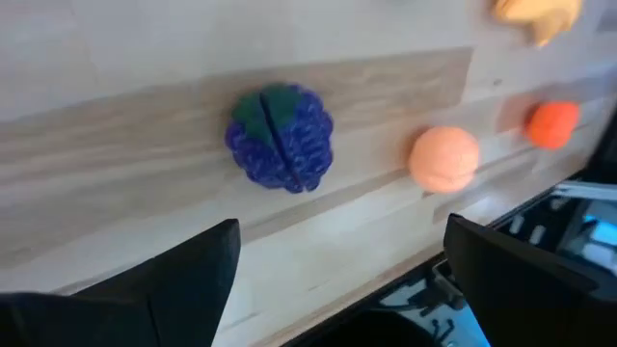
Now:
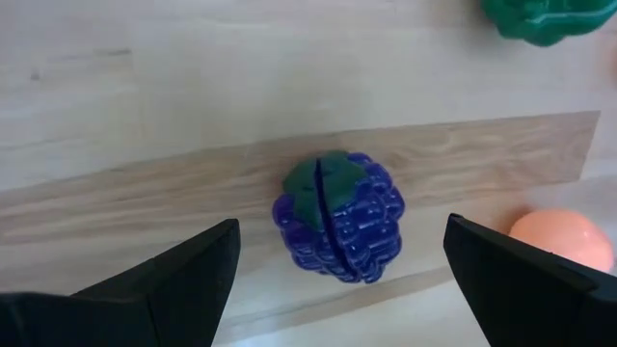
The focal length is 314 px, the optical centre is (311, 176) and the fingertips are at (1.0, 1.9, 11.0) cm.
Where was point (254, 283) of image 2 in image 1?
[215, 206]
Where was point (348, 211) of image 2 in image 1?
[292, 129]
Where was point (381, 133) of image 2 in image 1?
[309, 67]
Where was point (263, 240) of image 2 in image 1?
[219, 167]
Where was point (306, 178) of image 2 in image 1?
[252, 107]
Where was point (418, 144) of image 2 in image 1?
[341, 76]
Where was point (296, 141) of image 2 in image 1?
[237, 77]
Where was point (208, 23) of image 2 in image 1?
out of view
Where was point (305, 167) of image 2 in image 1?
[249, 99]
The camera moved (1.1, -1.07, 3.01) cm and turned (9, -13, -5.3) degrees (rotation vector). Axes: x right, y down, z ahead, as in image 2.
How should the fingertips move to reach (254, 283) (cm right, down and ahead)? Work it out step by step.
In image 1: (215, 206)
Lens distortion: small
Corrected for the turn = (215, 206) rotated by (-9, 13, 5.3) degrees = (283, 249)
Parallax in y = 249 − 283 = -34 px
Pixels from centre = 249 − 176 = 73 px
Depth = (focal length × move down − pixels from centre × move ahead) / parallax = (314 × (-1.07) − 73 × 3.01) / (-34) = (-335.98 − 219.73) / (-34) = -555.71 / (-34) = 16.3 cm
Right of the camera = (x − centre x) × depth / focal length = (254 − 311) × 16.3 / 314 = -3.0 cm
Down from the camera = (y − centre y) × depth / focal length = (283 − 176) × 16.3 / 314 = 5.6 cm
Offset = (right, down, depth) − fingertips = (-3.0, 5.6, 16.3) − (1.0, 1.9, 11.0) = (-4.0, 3.7, 5.3) cm
If I closed now, would that point be between the fingertips? no
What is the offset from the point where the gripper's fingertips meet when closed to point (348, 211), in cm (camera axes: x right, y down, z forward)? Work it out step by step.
In image 1: (292, 129)
Lens distortion: small
Corrected for the turn = (292, 129) rotated by (-9, 13, 5.3) degrees = (366, 180)
Parallax in y = 180 − 211 = -31 px
Pixels from centre = 180 − 176 = 4 px
Depth = (focal length × move down − pixels from centre × move ahead) / parallax = (314 × (-1.07) − 4 × 3.01) / (-31) = (-335.98 − 12.04) / (-31) = -348.02 / (-31) = 11.2 cm
Right of the camera = (x − centre x) × depth / focal length = (348 − 311) × 11.2 / 314 = 1.3 cm
Down from the camera = (y − centre y) × depth / focal length = (211 − 176) × 11.2 / 314 = 1.2 cm
Offset = (right, down, depth) − fingertips = (1.3, 1.2, 11.2) − (1.0, 1.9, 11.0) = (0.3, -0.7, 0.2) cm
If I closed now, would that point be between the fingertips? yes
